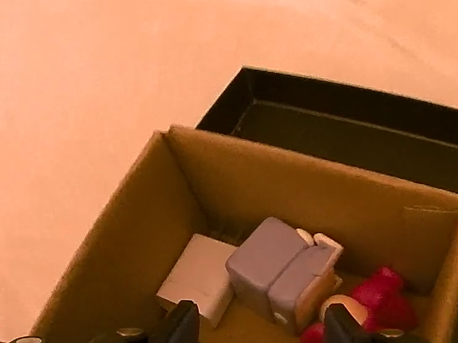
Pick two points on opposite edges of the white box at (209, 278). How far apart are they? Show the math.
Real size ≈ 3.8 cm
Endpoints: (177, 260), (232, 291)
Size in the image = √((232 - 177)² + (291 - 260)²) = 63 px
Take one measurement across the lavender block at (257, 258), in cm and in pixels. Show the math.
Real size ≈ 2.7 cm
Endpoints: (237, 247), (281, 271)
Size in the image = √((281 - 237)² + (271 - 247)²) = 50 px
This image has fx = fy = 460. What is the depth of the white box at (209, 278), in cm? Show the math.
Distance from the camera = focal length × real size / size in the image = 460 × 3.8 / 63 = 27.7 cm
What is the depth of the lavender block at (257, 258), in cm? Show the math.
Distance from the camera = focal length × real size / size in the image = 460 × 2.7 / 50 = 24.8 cm
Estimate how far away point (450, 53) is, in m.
0.362
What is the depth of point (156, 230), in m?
0.249
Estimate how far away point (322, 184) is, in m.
0.213
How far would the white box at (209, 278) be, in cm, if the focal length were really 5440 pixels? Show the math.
Distance from the camera = focal length × real size / size in the image = 5440 × 3.8 / 63 = 328.1 cm
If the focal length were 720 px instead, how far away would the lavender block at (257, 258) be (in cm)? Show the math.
Distance from the camera = focal length × real size / size in the image = 720 × 2.7 / 50 = 38.9 cm
